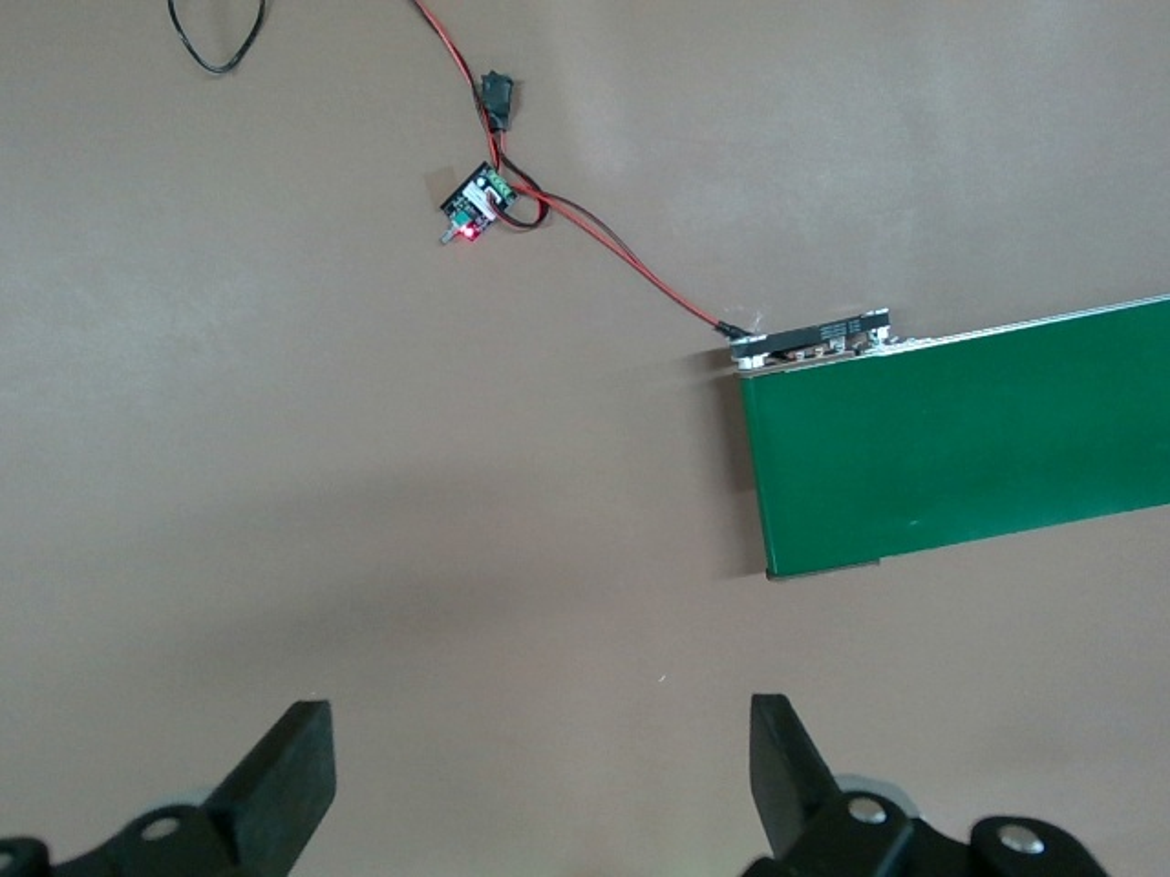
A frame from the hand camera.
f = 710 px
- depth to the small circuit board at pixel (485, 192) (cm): 53
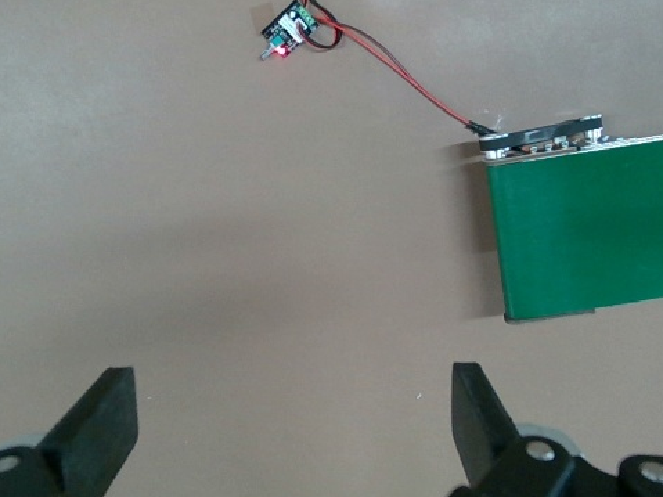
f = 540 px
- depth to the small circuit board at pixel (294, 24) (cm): 54
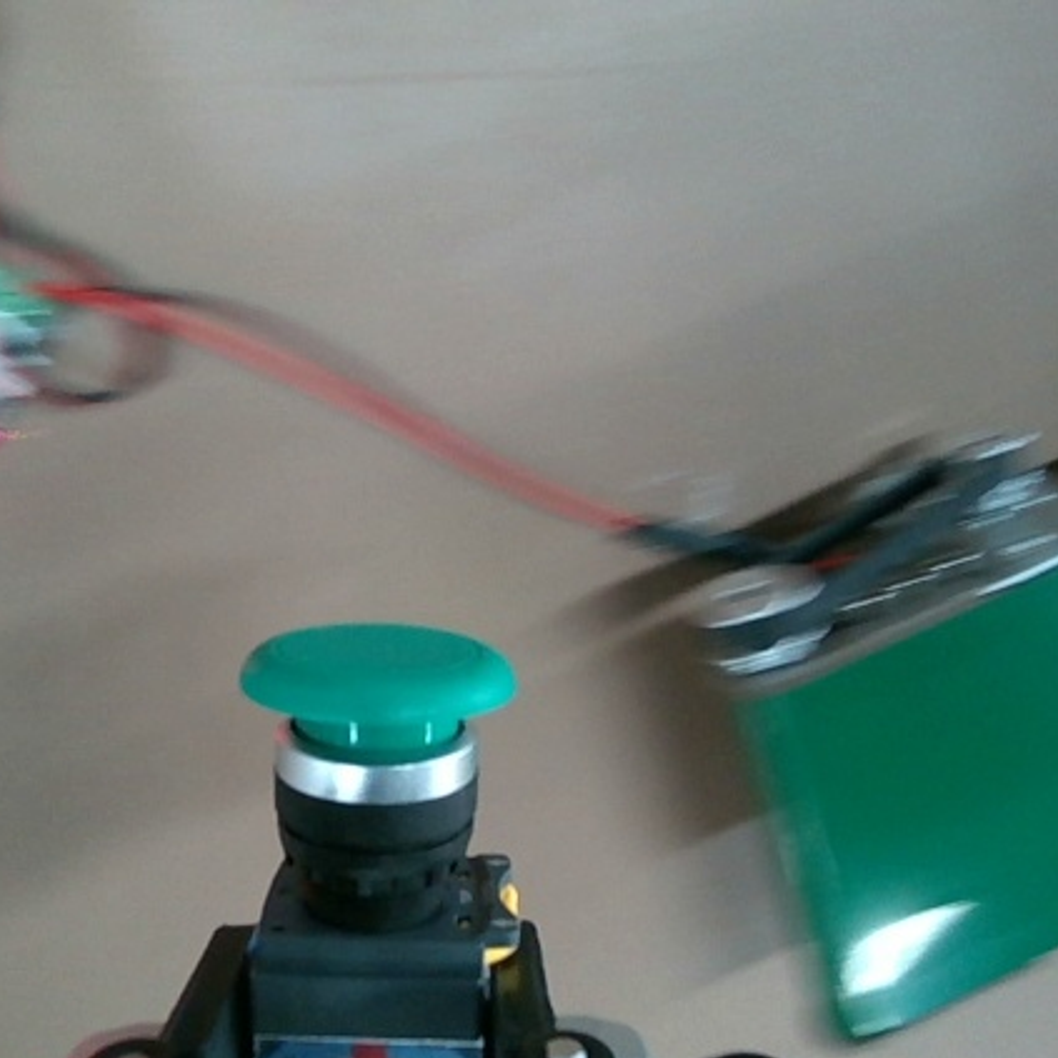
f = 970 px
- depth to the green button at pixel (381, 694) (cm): 13
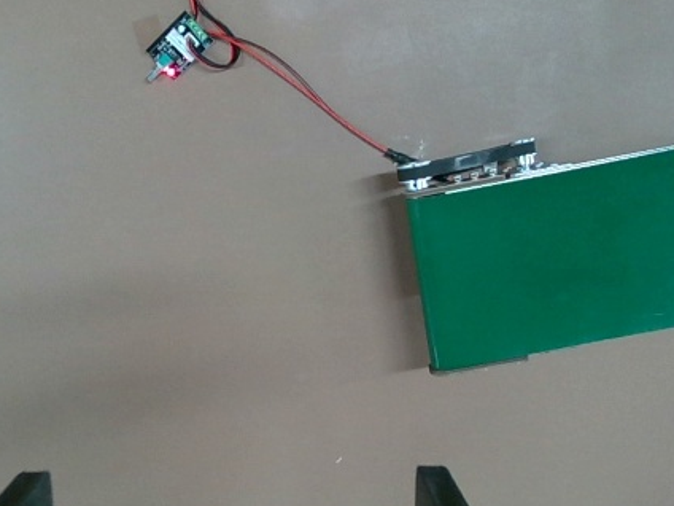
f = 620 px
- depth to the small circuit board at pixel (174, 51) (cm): 53
